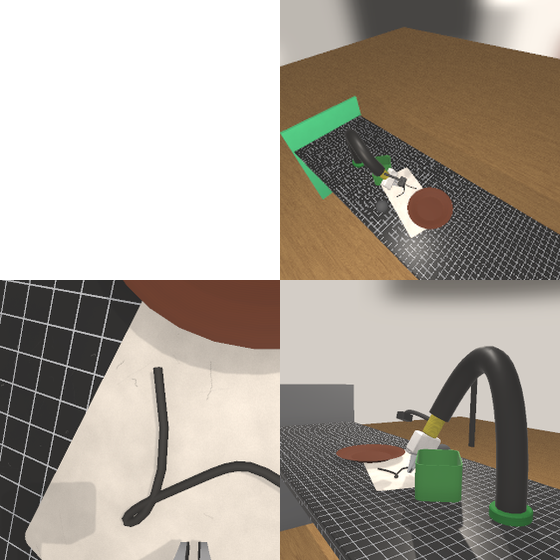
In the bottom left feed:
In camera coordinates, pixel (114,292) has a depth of 190 mm.
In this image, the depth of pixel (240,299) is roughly 129 mm.
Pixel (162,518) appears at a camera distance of 170 mm.
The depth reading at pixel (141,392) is 178 mm.
